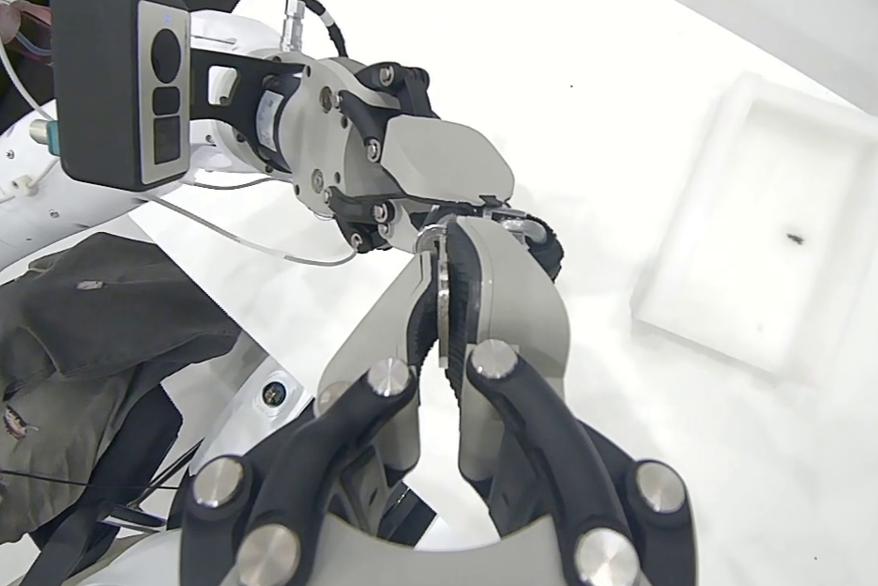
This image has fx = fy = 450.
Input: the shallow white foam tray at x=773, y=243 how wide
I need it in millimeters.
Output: Something like 174 millimeters.
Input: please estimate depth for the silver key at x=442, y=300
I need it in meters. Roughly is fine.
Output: 0.11 meters or so.
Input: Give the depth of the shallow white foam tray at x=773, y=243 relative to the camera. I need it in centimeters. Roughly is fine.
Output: 42 centimeters or so.
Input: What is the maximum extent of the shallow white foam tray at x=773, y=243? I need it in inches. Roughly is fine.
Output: 10 inches, roughly.
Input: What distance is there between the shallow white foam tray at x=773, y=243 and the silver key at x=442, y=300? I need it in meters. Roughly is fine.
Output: About 0.44 meters apart.
